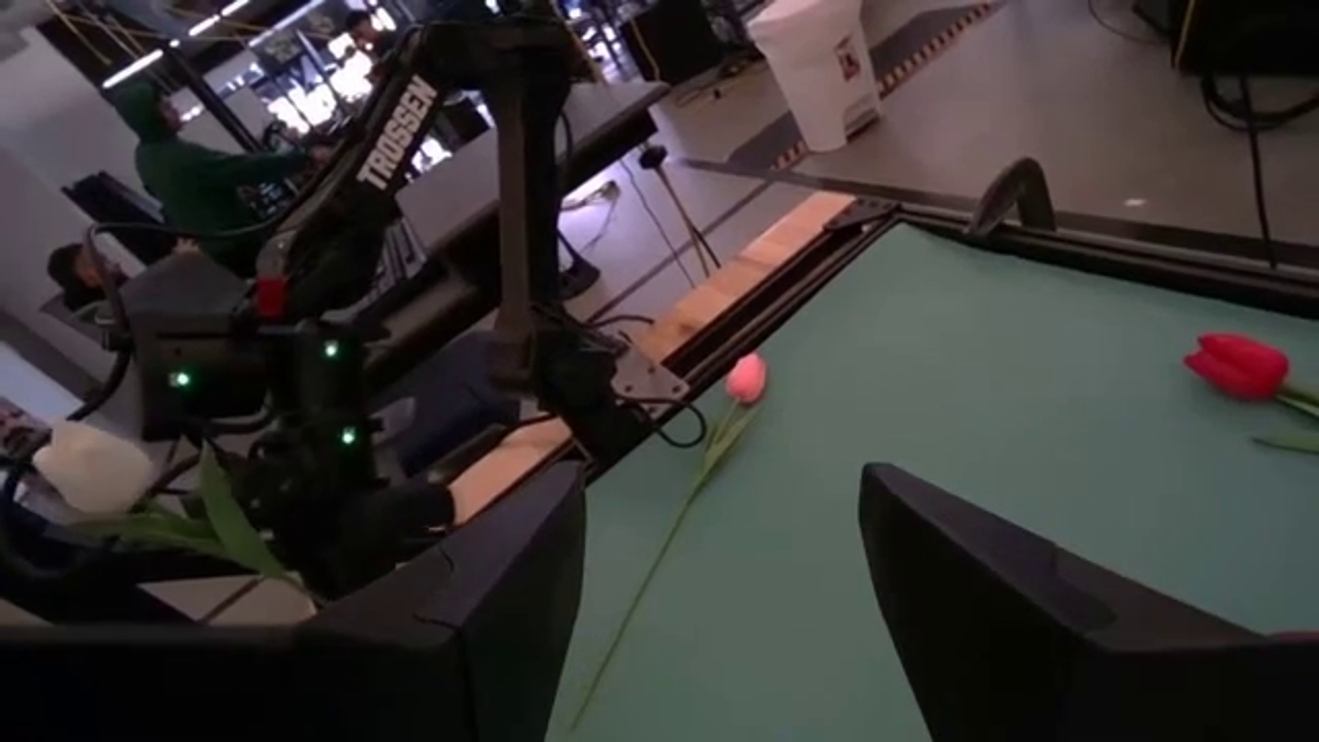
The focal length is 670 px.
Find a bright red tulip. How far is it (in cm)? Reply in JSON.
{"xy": [1239, 363], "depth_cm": 38.5}
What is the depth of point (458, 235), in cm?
103.8
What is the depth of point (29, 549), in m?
0.436
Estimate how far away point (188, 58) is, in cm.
377.6
